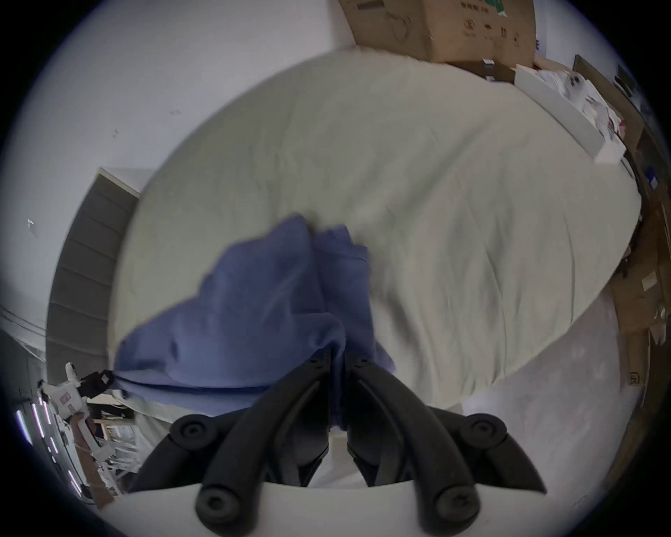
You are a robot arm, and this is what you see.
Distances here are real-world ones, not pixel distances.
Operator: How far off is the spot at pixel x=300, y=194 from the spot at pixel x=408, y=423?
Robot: 9 inches
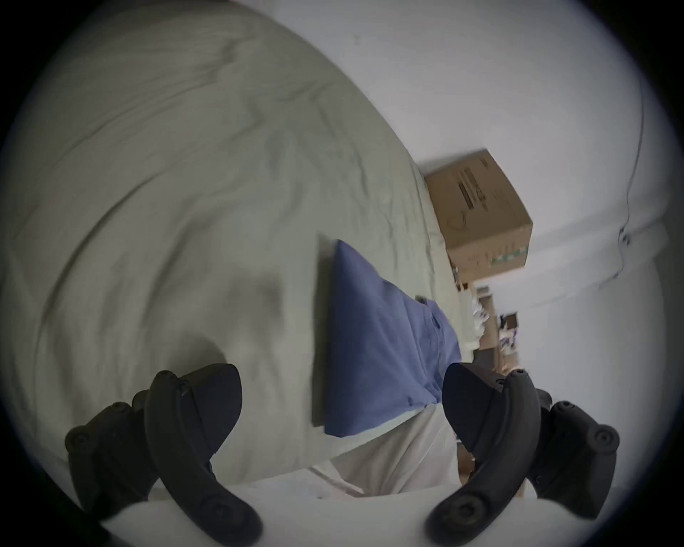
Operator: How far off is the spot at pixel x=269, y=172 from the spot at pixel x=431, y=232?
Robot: 25 inches
